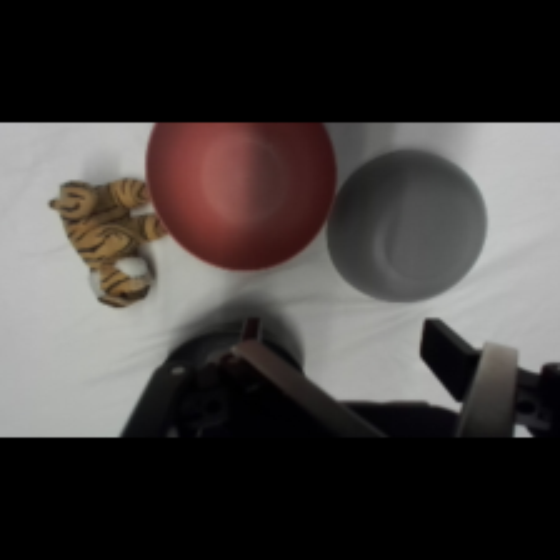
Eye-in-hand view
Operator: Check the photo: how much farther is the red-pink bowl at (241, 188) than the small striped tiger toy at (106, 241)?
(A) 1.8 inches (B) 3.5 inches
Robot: (A)
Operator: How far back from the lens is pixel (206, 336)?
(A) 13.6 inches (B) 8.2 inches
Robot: (A)
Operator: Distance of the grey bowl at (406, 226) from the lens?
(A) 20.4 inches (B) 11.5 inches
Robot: (B)
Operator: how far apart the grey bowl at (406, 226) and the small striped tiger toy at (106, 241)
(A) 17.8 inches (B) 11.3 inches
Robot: (B)
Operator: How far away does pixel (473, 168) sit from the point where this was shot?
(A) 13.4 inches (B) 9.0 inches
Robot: (A)
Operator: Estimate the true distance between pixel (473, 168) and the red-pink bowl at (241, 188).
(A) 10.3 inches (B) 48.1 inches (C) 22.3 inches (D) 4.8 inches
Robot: (A)
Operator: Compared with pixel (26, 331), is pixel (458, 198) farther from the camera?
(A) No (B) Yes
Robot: (A)
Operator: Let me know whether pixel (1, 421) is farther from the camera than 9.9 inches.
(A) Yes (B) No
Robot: (A)
